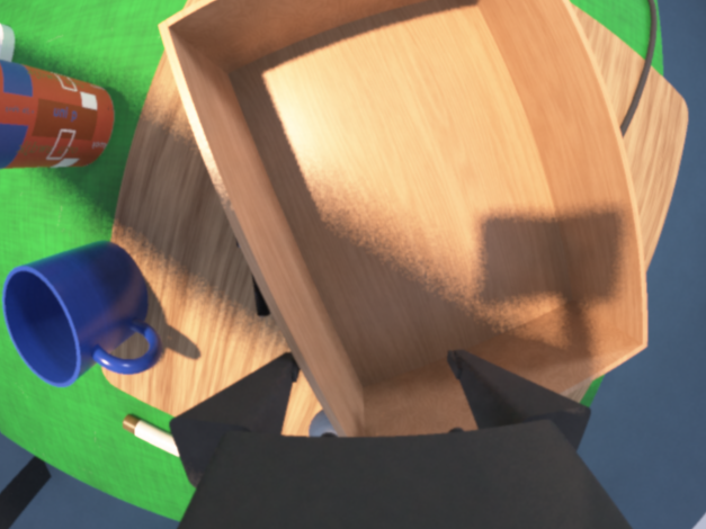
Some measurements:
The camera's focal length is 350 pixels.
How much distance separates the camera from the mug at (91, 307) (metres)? around 0.170 m
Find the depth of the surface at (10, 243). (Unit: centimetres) around 22.7 cm
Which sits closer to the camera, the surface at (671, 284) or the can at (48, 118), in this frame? the can at (48, 118)
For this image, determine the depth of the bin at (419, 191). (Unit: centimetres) around 21.6 cm
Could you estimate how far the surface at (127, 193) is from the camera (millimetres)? around 218 mm
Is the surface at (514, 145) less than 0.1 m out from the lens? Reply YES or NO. NO
